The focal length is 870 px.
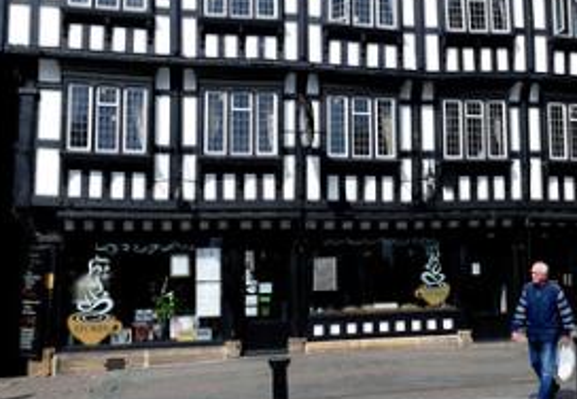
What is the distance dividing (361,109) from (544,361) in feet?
24.9

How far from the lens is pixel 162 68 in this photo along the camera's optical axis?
15169 mm

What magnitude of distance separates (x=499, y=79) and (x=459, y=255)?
333 centimetres

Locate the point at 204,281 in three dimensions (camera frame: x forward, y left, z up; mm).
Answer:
(15464, 1412, -1404)

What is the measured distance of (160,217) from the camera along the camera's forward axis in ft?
49.3

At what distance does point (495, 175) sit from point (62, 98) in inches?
298

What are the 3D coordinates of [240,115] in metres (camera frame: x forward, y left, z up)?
(15.44, 0.81, 1.47)

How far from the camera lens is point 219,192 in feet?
50.0

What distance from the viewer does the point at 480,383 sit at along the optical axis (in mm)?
10992

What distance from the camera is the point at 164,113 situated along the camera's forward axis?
15.3 meters

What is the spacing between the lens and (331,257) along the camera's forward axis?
15.6m

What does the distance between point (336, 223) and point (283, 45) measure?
128 inches

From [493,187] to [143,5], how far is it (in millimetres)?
6888

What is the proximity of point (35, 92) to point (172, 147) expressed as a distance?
2.32 m

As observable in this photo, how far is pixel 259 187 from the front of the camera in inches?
603

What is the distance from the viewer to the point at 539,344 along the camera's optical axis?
8.88 meters

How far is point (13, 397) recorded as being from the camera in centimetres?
1228

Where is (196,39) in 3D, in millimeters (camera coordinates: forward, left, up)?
(15115, 1542, 2729)
